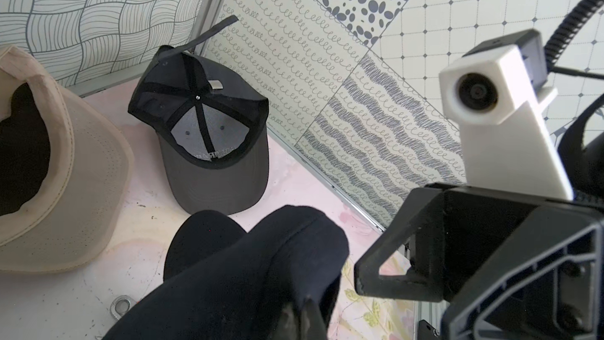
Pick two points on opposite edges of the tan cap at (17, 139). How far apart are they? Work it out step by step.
Actual size ≈ 20.6 cm
Edges: (17, 48), (17, 271)
Apparent size = 271 - 48 = 223 px
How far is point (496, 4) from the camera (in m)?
0.468
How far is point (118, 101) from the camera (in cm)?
48.3
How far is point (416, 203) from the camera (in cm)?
17.3
